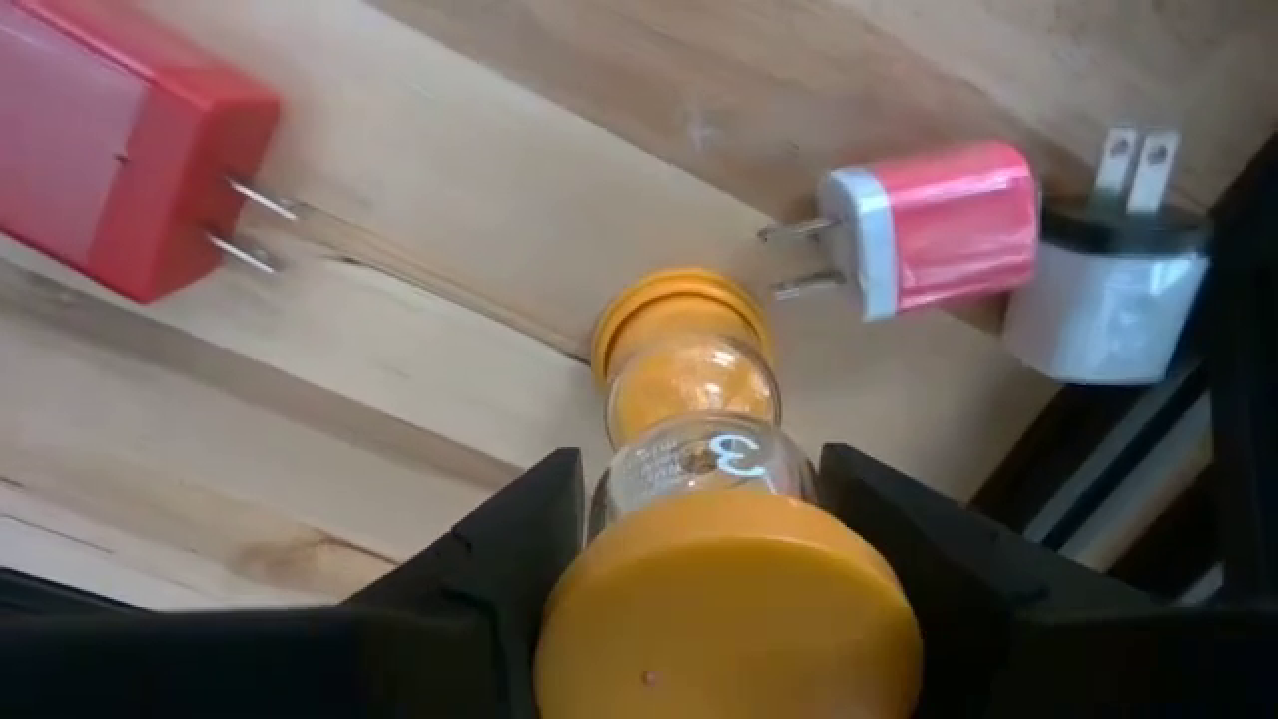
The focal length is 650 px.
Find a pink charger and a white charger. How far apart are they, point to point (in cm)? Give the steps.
Pink charger: pixel (929, 226), depth ≈ 12.2 cm
White charger: pixel (1109, 300), depth ≈ 12.9 cm
Difference across the image ≈ 4.2 cm
Depth difference = 12.9 - 12.2 = 0.7 cm
Distance = √(difference across the image² + depth difference²) = √(4.2² + 0.7²) = 4.3 cm
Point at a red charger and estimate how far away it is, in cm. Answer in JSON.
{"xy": [130, 148], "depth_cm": 11.3}
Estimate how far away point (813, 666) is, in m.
0.061
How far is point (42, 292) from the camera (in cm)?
15.1
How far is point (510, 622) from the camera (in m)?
0.064
